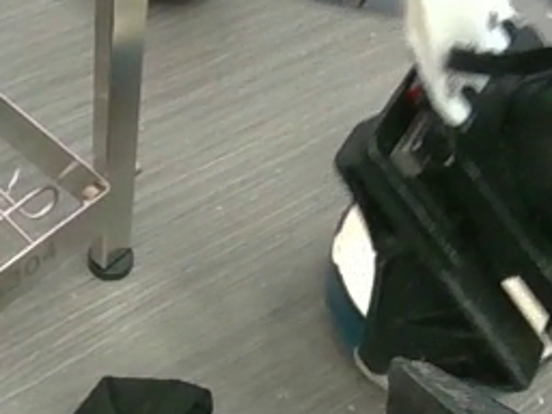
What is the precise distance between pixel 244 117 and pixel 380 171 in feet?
0.913

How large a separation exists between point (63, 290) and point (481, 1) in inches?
10.37

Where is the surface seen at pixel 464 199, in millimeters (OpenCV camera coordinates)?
(54, -2, 282)

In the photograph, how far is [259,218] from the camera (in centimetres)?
50.7

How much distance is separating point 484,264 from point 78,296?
8.99 inches

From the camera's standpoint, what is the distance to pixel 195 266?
48.0 cm

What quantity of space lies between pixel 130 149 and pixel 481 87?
177mm

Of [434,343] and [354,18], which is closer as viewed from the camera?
[434,343]

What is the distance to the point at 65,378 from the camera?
0.429m

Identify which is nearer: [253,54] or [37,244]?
[37,244]

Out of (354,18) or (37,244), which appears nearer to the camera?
(37,244)

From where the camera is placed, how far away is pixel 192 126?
0.540 m

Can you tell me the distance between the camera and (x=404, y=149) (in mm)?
277

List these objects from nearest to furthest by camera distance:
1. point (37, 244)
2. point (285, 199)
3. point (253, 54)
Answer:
point (37, 244)
point (285, 199)
point (253, 54)

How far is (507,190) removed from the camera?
0.923ft

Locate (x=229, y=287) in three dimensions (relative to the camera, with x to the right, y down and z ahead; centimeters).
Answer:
(-2.5, 4.2, 47.6)

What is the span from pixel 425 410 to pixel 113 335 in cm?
33.4

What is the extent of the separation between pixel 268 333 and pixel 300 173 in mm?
108

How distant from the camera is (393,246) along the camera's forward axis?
0.304m

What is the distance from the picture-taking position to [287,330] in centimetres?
46.6

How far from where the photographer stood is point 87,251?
0.474 metres

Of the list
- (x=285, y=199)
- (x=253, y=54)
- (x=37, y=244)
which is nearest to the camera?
(x=37, y=244)

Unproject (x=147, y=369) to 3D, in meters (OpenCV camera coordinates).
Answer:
(-0.062, 0.078, 0.439)
